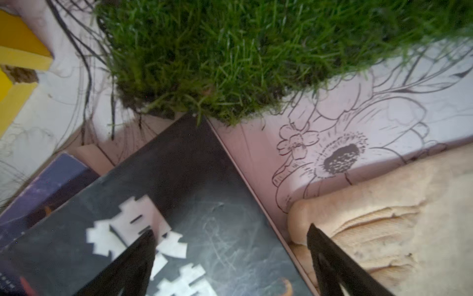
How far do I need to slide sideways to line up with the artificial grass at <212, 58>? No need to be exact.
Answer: Left 12 mm
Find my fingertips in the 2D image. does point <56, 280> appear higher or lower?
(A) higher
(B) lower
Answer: B
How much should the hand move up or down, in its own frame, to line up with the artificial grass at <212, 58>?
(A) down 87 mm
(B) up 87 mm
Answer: B
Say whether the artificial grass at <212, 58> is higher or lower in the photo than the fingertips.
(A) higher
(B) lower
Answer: A
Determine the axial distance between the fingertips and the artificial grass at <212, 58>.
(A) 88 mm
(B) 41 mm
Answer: B
